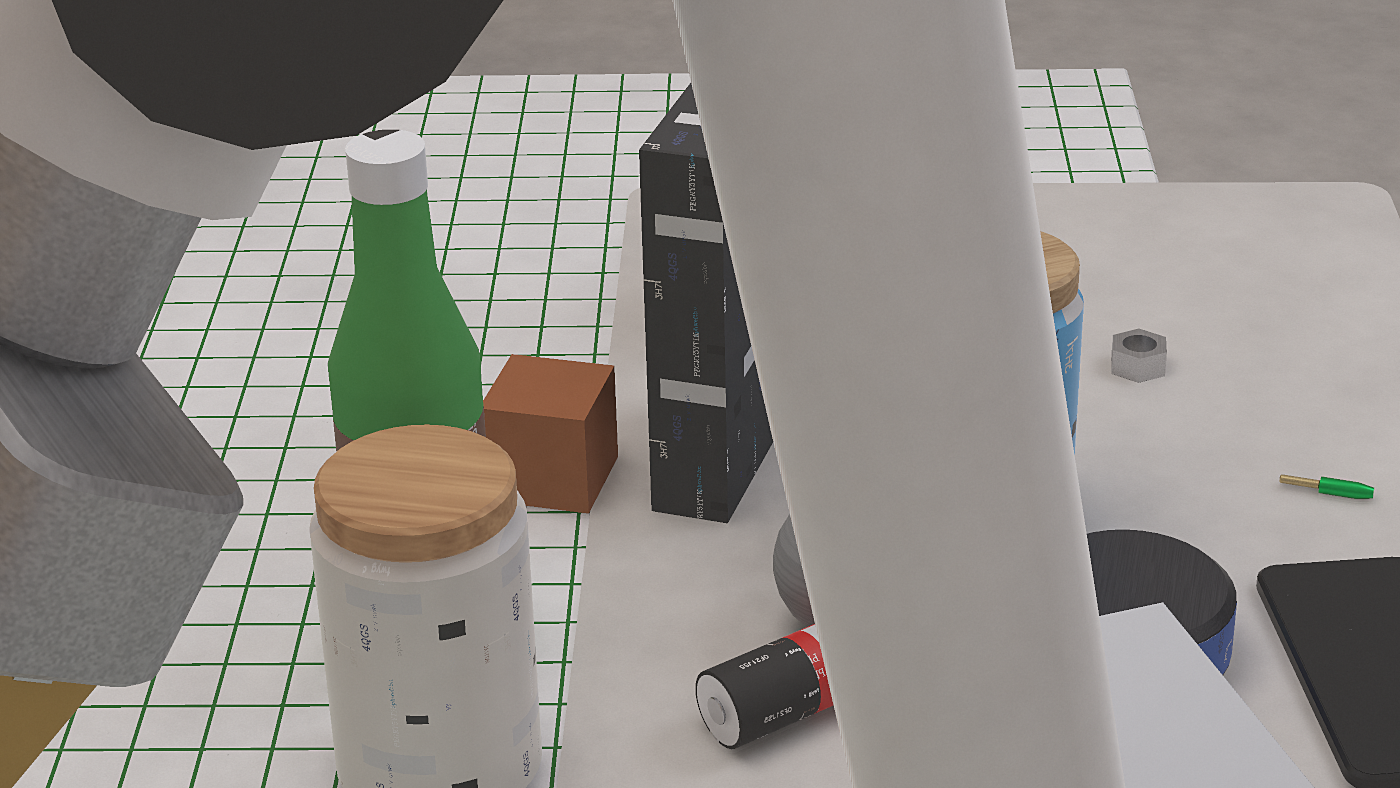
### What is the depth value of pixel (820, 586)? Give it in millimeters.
678 mm.

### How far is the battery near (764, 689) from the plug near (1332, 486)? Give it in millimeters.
311 mm.

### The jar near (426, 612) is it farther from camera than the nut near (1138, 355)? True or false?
False.

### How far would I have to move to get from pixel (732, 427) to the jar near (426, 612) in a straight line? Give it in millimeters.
250 mm.

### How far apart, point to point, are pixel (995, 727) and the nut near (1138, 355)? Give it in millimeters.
651 mm.

